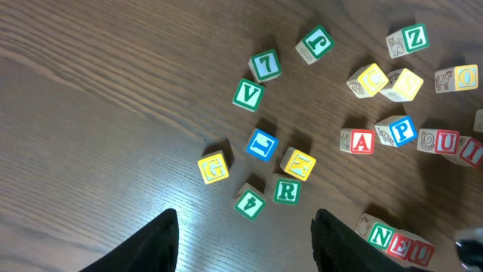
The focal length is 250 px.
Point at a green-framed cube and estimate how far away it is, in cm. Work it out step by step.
Pixel: (250, 91)
Edges: (243, 107), (254, 82)
Span in pixels = √((254 − 243)² + (107 − 82)²) = 27 px
True span ≈ 3.2 cm
Depth = focal length × true span / span in pixels = 250 × 3.2 / 27 = 29.6 cm
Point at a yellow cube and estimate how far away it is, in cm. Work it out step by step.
Pixel: (297, 163)
Edges: (292, 174), (302, 153)
Span in pixels = √((302 − 292)² + (174 − 153)²) = 23 px
True span ≈ 2.9 cm
Depth = focal length × true span / span in pixels = 250 × 2.9 / 23 = 31.5 cm
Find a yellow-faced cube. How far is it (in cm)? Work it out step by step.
Pixel: (212, 162)
Edges: (209, 154), (217, 180)
Span in pixels = √((217 − 209)² + (180 − 154)²) = 27 px
True span ≈ 3.3 cm
Depth = focal length × true span / span in pixels = 250 × 3.3 / 27 = 30.6 cm
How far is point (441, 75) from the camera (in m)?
0.316
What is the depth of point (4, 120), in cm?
30.2
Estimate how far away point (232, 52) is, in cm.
31.1
